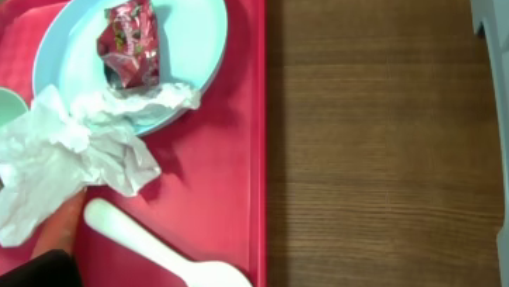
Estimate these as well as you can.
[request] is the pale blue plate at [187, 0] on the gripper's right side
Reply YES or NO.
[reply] NO.
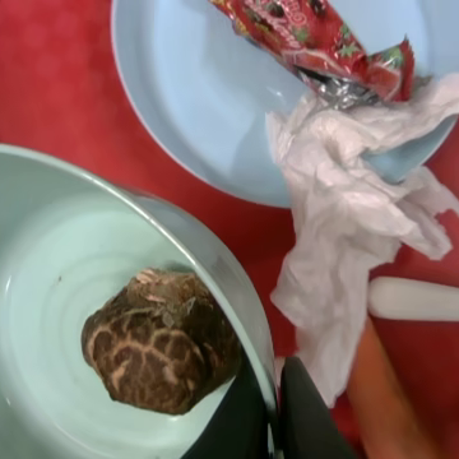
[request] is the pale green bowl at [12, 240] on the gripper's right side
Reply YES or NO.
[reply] NO.
